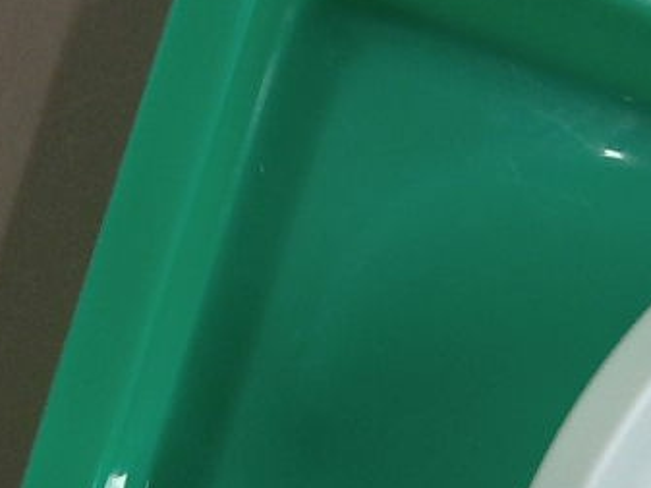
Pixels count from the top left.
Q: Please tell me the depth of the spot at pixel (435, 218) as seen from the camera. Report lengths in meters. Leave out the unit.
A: 0.216
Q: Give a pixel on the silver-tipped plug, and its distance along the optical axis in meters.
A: Silver-tipped plug not visible
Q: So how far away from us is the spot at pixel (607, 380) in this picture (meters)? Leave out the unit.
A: 0.146
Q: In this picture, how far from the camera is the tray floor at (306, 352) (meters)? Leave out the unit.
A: 0.213
